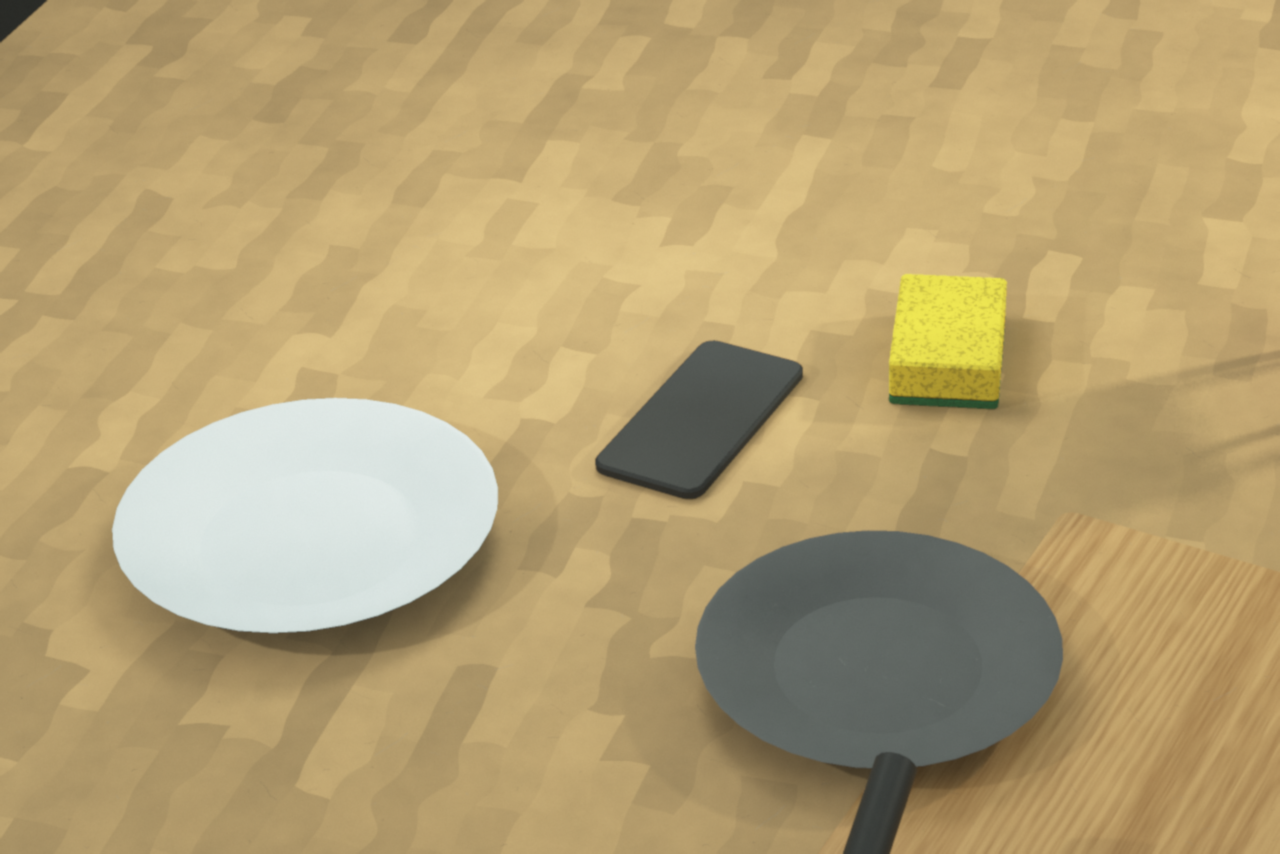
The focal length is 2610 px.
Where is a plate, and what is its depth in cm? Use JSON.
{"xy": [305, 515], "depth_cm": 157.7}
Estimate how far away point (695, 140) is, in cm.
193.9
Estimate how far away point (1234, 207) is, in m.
1.826
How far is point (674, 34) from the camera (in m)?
2.080
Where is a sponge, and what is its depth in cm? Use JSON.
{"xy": [948, 342], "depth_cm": 164.6}
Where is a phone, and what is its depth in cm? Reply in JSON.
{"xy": [699, 419], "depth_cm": 163.2}
